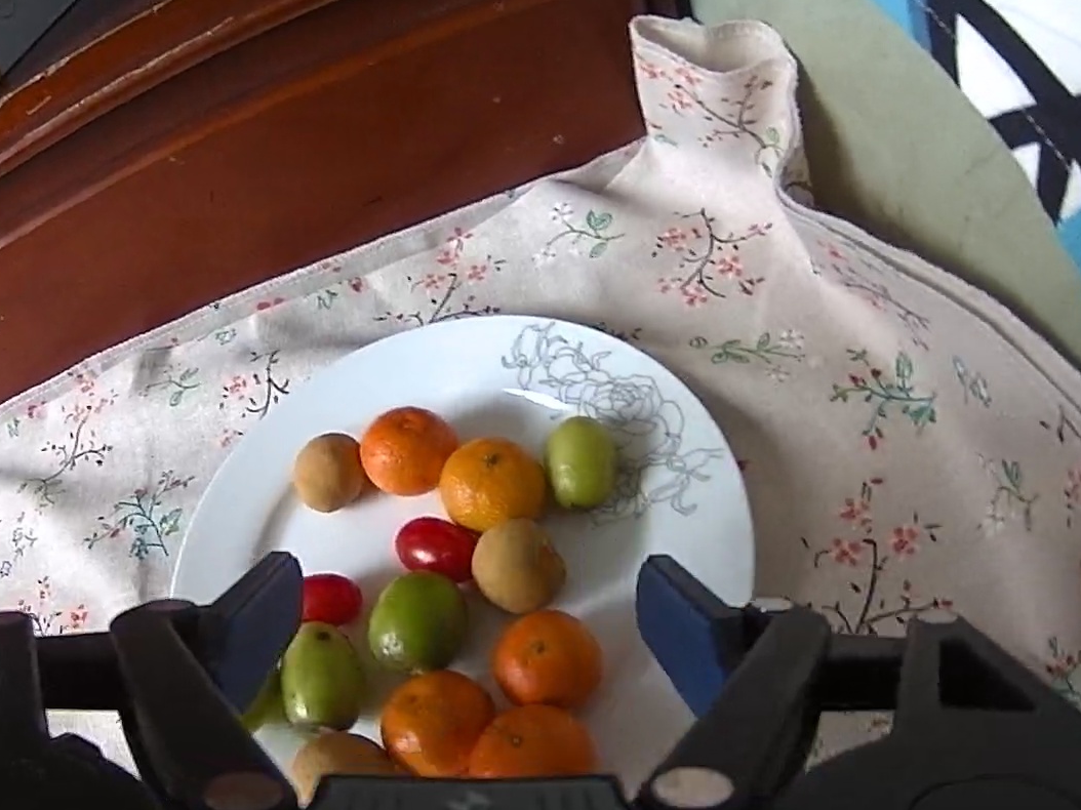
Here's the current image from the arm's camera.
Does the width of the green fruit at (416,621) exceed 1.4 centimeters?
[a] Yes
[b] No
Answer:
a
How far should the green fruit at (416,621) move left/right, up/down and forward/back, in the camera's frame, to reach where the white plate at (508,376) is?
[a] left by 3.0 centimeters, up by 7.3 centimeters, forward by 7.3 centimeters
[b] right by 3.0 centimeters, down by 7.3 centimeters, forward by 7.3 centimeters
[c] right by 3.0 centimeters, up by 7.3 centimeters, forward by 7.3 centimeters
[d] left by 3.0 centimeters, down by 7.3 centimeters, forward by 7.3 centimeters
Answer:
c
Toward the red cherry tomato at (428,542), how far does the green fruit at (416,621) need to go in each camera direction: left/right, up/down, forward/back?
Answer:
Right by 0.2 centimeters, up by 1.9 centimeters, forward by 2.6 centimeters
